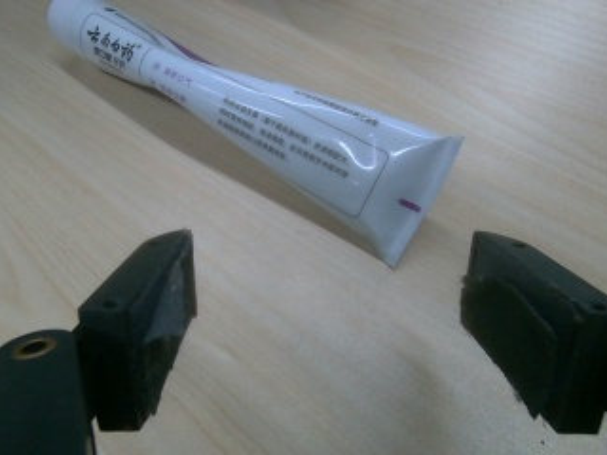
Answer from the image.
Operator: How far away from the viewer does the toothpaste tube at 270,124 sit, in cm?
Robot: about 14.5 centimeters
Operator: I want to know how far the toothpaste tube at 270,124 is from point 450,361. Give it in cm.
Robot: about 9.9 centimeters
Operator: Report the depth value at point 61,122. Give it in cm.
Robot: about 18.8 centimeters
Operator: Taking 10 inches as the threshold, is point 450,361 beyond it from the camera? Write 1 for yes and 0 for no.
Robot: 0
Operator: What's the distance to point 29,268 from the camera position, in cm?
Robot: about 14.9 centimeters
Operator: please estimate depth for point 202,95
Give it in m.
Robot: about 0.153 meters
